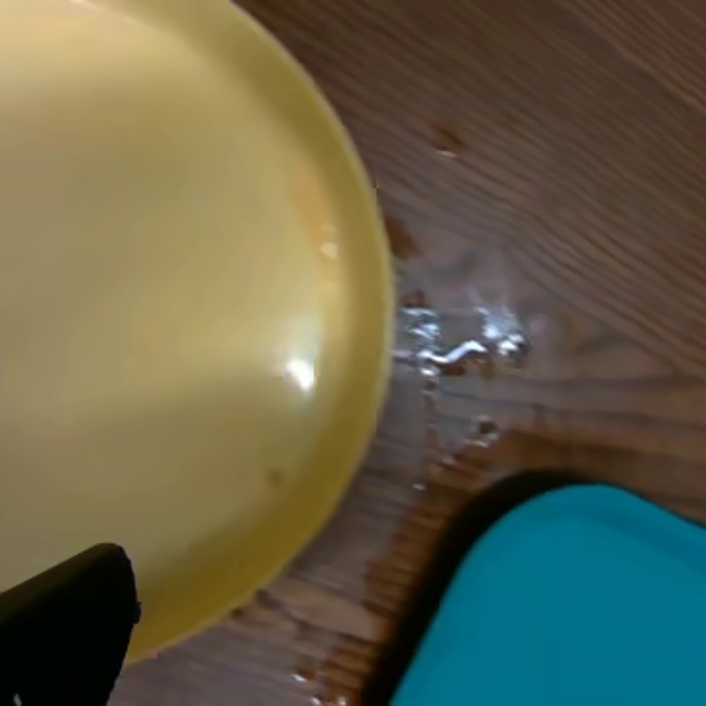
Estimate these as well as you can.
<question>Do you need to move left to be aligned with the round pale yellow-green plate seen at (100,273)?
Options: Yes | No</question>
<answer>Yes</answer>
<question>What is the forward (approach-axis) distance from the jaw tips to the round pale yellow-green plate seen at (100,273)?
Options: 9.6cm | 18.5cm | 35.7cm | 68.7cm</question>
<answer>9.6cm</answer>
